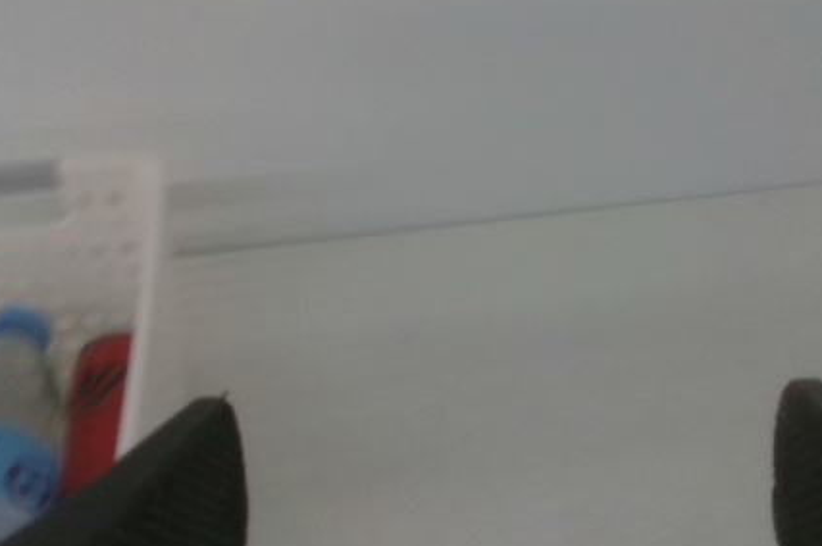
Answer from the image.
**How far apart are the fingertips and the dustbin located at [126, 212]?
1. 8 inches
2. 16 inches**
2. 16 inches

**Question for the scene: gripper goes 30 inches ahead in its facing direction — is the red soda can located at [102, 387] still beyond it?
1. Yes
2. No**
2. No

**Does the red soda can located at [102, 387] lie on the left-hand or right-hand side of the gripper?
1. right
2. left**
2. left

